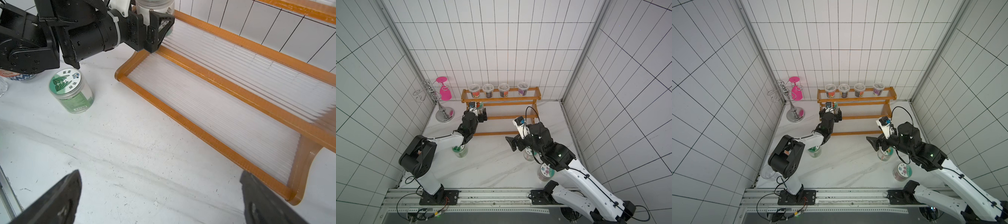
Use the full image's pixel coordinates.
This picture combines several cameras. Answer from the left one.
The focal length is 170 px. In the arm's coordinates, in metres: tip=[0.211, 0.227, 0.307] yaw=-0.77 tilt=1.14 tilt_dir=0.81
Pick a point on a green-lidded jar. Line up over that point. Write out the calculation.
Green-lidded jar: pixel (69, 91)
Spot straight below the gripper: (162, 216)
Error right in the image ≈ -0.218 m
Error up in the image ≈ 0.219 m
Image right, in the arm's axes = (cos(yaw), sin(yaw)) = (cos(-0.77), sin(-0.77)) = (0.718, -0.696)
Image up, in the arm's axes = (-sin(yaw), cos(yaw)) = (0.696, 0.718)
Move = error right × image right + error up × image up = -0.218 × (0.718, -0.696) + 0.219 × (0.696, 0.718) = (-0.004, 0.309) m
Goal = tip + move = (0.211, 0.227) + (-0.004, 0.309) = (0.207, 0.536) m
Length of the move = √((-0.004)² + 0.309²) = 0.309 m
Lined up before moving (within 0.02 m)? 0.309 ≥ 0.02, so no
